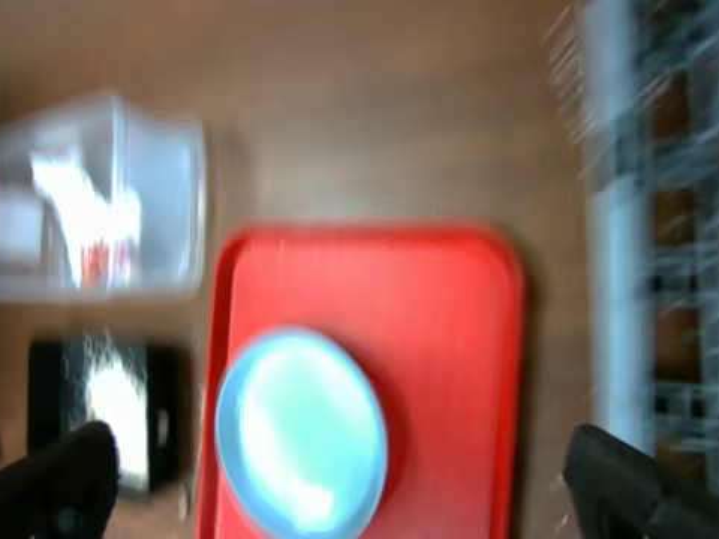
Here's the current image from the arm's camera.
- the surface at (92, 282) depth from viewpoint: 576 mm
- more remote of the surface at (625, 98) and the surface at (661, 156): The surface at (661, 156)
- the surface at (367, 267) to the surface at (625, 98) dist: 225 mm
- camera-to-surface at (134, 357) distance: 515 mm
- camera-to-surface at (367, 267) distance: 406 mm
